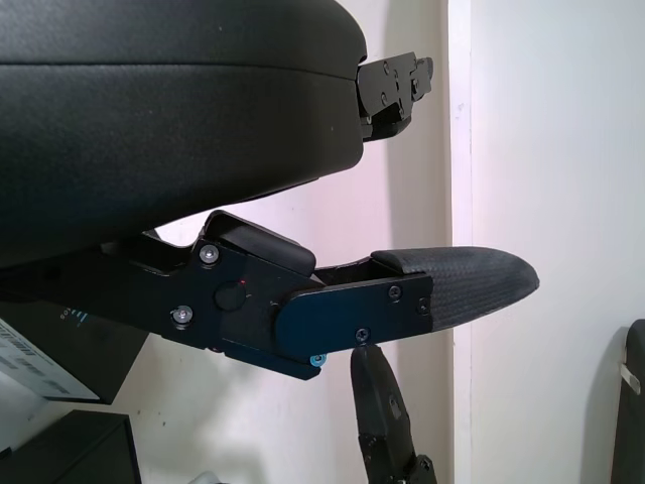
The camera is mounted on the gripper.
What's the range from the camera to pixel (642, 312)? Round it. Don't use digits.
fifty-nine centimetres
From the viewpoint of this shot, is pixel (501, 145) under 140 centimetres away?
yes
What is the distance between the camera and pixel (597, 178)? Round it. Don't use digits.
fifty-seven centimetres
